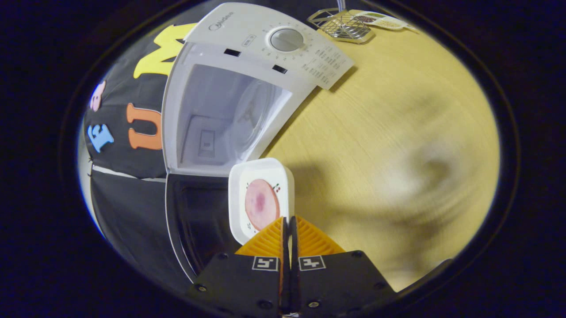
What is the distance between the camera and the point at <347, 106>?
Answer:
The point at <347, 106> sits about 18.5 cm away.
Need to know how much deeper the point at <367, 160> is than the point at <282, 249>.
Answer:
Around 7.7 cm, I think.
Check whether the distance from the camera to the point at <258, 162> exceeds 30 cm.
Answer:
No
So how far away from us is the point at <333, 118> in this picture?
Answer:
The point at <333, 118> sits about 20.6 cm away.
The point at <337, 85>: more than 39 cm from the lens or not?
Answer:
No
